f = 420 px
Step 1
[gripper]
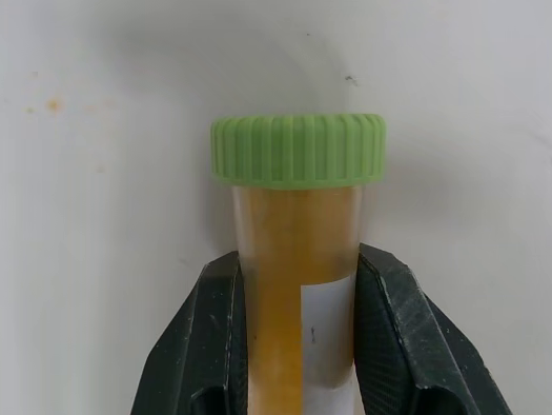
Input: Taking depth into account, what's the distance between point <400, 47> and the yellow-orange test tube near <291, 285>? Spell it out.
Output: six centimetres
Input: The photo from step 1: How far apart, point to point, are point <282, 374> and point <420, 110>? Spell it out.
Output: seven centimetres
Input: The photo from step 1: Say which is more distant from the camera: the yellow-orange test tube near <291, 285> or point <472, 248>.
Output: point <472, 248>
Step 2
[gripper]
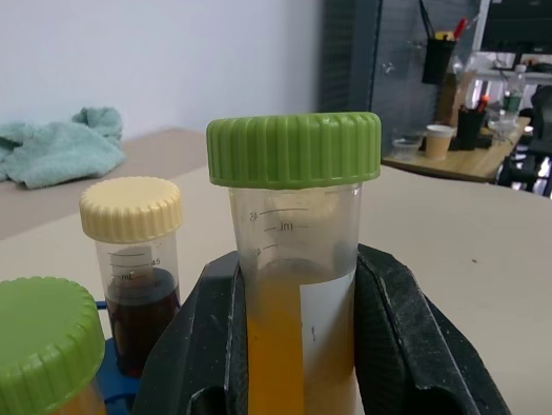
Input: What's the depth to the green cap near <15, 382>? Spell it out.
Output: seven centimetres
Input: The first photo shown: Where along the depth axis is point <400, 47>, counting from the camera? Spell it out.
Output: nine centimetres
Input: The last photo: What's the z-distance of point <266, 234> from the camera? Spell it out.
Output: eight centimetres
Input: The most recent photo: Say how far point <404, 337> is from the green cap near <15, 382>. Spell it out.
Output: seven centimetres
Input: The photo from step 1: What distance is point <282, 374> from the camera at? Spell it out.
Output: eight centimetres
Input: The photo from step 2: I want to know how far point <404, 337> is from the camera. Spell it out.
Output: six centimetres
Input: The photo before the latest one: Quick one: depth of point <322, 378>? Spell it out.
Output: eight centimetres
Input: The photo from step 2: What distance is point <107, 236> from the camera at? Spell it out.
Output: thirteen centimetres
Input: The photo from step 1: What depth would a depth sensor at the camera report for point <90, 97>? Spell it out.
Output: ten centimetres
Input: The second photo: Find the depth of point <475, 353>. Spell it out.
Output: six centimetres
